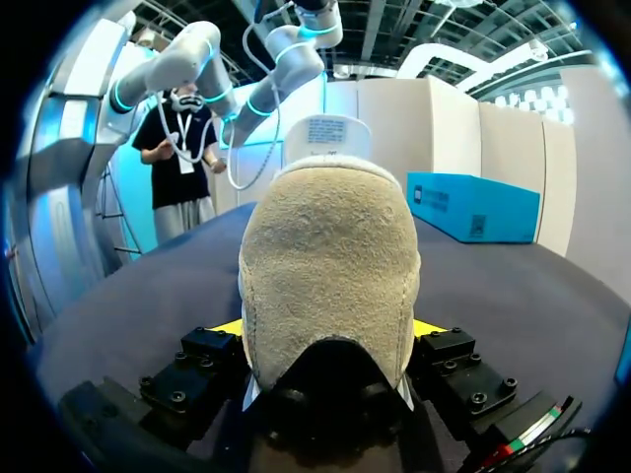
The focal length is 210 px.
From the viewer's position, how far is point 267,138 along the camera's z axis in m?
1.617

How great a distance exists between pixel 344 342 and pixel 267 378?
35 millimetres

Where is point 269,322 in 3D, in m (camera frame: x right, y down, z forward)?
(-0.021, 0.028, 0.068)

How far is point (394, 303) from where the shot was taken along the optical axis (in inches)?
2.75

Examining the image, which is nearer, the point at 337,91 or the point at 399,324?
the point at 399,324

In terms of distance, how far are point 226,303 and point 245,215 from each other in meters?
0.475

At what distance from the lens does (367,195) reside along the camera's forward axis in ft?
0.227

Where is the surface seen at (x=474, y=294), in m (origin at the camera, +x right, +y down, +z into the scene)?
(0.171, 0.061, 0.196)

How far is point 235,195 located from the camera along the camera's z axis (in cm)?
189.8

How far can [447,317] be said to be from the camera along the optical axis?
164 mm

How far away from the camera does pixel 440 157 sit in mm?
1478

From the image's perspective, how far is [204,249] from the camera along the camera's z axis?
326 millimetres

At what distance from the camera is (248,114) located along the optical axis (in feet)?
1.646

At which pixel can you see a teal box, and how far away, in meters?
(473, 202), 0.343 meters

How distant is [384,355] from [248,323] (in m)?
0.051

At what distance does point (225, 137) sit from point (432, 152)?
1.551 m

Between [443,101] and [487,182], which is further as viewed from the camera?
[443,101]

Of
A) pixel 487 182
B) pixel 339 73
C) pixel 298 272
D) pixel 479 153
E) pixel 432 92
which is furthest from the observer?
pixel 339 73
